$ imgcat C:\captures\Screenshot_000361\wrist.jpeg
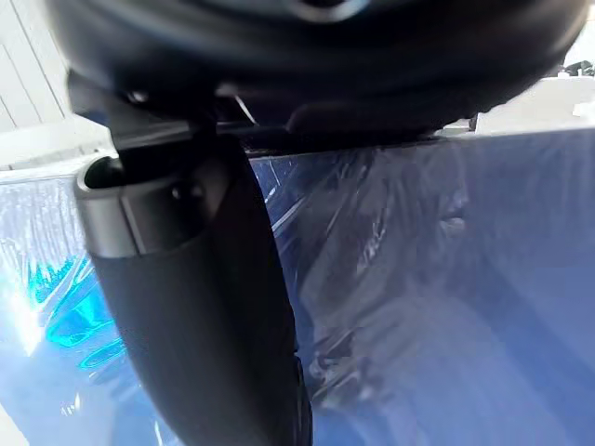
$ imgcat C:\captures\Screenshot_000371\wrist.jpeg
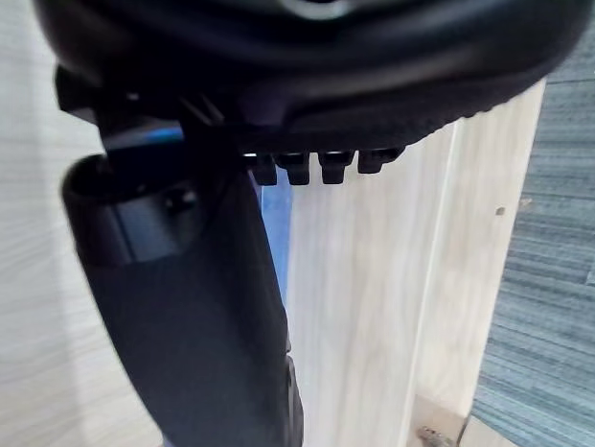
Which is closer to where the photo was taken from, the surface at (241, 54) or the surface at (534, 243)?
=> surface at (241, 54)
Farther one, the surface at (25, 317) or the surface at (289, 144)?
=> surface at (25, 317)
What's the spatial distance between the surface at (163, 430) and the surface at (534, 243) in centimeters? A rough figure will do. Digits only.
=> 61
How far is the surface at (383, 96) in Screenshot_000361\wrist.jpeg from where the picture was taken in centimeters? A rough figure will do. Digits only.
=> 11
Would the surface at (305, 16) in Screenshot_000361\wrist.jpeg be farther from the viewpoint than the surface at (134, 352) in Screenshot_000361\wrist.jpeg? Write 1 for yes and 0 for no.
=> 0
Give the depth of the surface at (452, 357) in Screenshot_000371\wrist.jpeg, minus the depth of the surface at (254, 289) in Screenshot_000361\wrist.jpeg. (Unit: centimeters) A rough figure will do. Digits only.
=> 46
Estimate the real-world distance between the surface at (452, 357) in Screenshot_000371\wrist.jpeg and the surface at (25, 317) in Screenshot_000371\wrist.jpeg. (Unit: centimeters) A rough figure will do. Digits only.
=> 65
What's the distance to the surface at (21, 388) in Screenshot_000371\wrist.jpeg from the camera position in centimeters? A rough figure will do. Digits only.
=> 31
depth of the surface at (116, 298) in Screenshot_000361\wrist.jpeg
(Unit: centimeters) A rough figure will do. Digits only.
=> 6
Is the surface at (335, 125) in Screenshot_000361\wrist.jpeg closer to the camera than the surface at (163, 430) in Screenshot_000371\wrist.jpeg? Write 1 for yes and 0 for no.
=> 0
